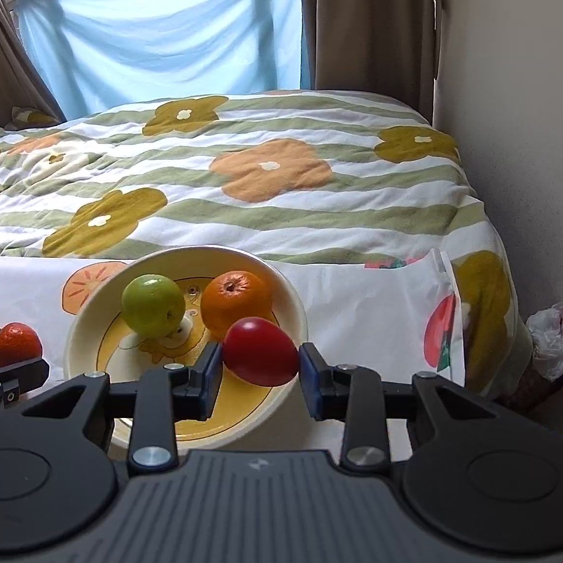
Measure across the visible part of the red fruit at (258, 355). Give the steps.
Physical size ≈ 2.5 cm
Opposite edges: (243, 379), (279, 327)
Size in pixels = sqrt((279 - 243)^2 + (379 - 327)^2) = 63 px
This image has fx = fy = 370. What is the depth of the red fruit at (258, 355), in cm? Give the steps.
Distance = focal length * physical size / size in pixels = 370 * 2.5 / 63 = 14.7 cm
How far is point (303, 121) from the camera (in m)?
1.00
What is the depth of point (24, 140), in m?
1.17
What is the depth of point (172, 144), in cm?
100.2
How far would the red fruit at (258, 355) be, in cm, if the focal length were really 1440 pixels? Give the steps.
Distance = focal length * physical size / size in pixels = 1440 * 2.5 / 63 = 57.1 cm
